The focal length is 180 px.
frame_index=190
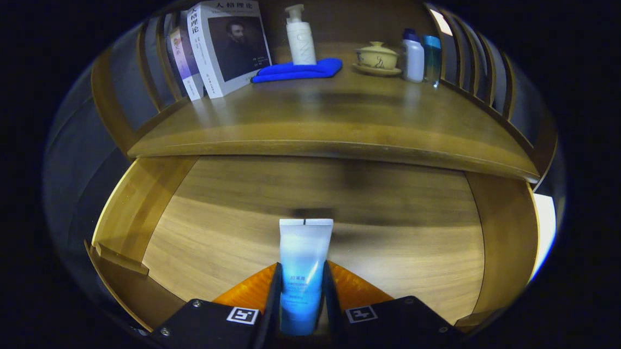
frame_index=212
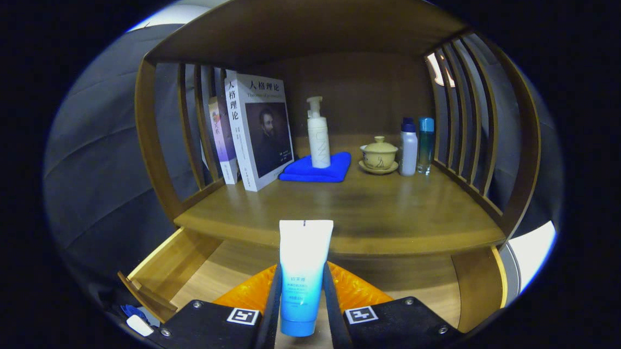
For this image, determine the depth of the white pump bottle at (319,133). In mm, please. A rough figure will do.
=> Close to 377 millimeters.
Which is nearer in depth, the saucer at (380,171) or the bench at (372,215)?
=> The bench is the nearer one.
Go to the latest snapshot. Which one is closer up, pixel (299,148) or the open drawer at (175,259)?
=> Pretty sure it's the open drawer at (175,259).
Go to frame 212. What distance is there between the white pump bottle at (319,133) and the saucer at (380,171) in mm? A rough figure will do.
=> It's about 156 millimeters.
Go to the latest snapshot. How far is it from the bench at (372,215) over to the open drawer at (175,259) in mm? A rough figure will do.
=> approx 336 millimeters
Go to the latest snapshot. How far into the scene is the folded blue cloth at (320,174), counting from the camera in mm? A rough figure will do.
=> Its depth is about 357 millimeters.
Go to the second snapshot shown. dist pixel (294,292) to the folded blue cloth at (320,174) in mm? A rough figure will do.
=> Looks like 274 millimeters.
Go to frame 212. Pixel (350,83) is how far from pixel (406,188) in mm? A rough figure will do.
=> Estimated: 337 millimeters.
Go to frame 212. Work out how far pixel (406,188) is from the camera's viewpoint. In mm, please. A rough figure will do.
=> Estimated at 286 millimeters.
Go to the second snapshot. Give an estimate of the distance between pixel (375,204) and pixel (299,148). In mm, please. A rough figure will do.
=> Estimated: 318 millimeters.
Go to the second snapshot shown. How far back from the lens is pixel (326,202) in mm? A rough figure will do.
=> Its depth is about 273 millimeters.
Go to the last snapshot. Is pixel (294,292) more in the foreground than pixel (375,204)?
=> yes
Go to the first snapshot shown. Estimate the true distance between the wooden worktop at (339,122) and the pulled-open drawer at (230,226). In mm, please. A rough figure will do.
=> Roughly 179 millimeters.
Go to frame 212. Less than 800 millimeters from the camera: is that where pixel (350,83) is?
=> yes
